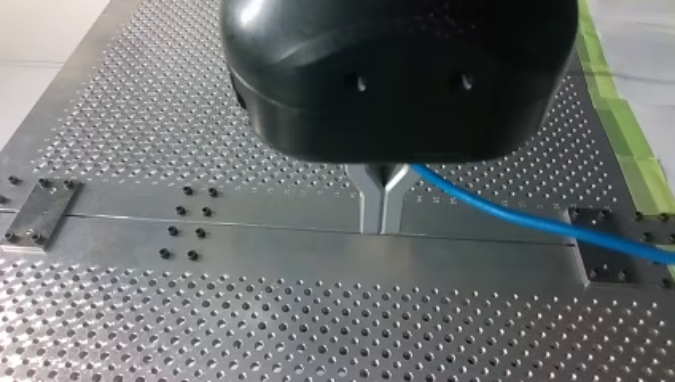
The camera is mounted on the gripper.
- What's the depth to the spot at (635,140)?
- approx. 0.645 m
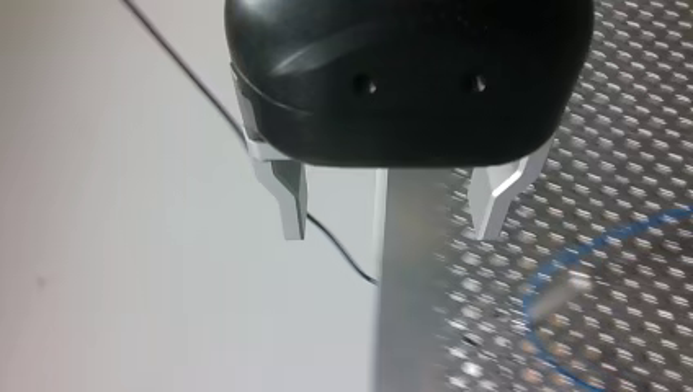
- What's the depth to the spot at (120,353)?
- approx. 0.409 m
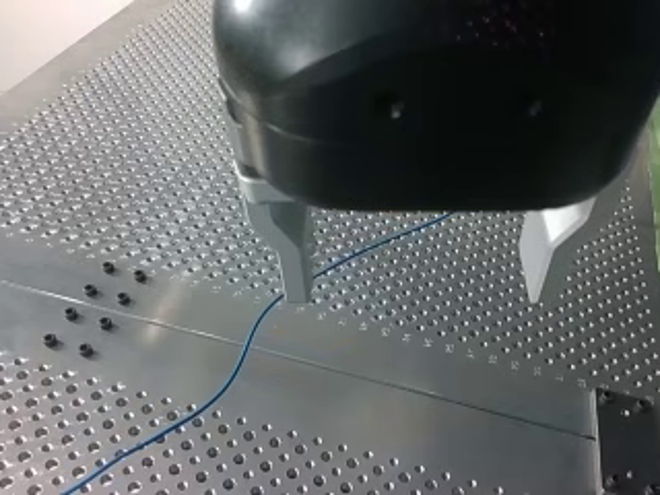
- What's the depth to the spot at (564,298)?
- approx. 0.617 m
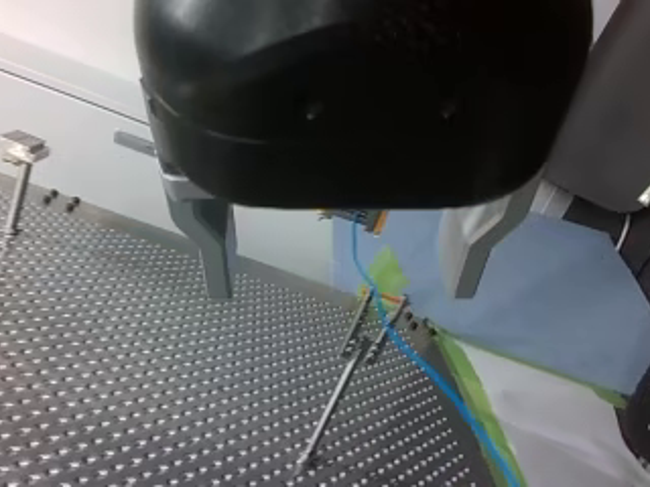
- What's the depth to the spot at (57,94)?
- approx. 1.203 m
